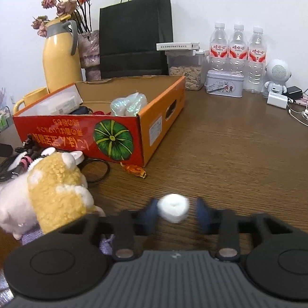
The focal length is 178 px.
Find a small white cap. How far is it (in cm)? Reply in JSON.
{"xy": [174, 206], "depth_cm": 14.2}
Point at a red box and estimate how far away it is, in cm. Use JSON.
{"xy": [121, 132], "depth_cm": 19.4}
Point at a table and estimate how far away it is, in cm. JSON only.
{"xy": [249, 151], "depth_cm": 24.9}
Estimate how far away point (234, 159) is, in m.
0.234
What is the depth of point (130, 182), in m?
0.203
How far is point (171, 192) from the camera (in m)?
0.190
